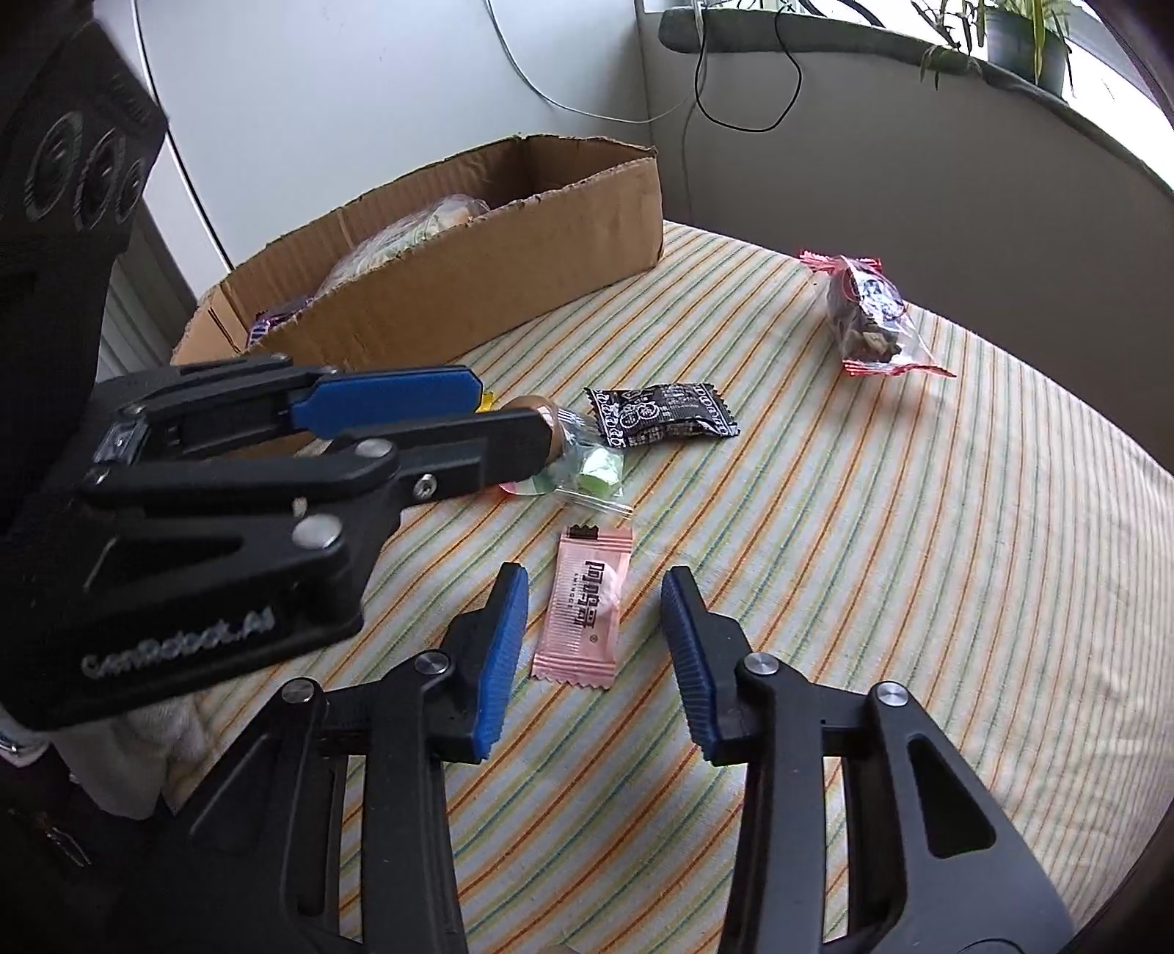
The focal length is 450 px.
### I'm curious how wide the pink candy packet near (x=577, y=647) is. Give it in inches.
Probably around 0.8 inches.

### depth from camera for the red-wrapped snack near (x=878, y=339)
Give it in inches.
Around 5.9 inches.

### Depth to the dark small candy near (x=658, y=412), please. Give it in inches.
Estimated at 6.0 inches.

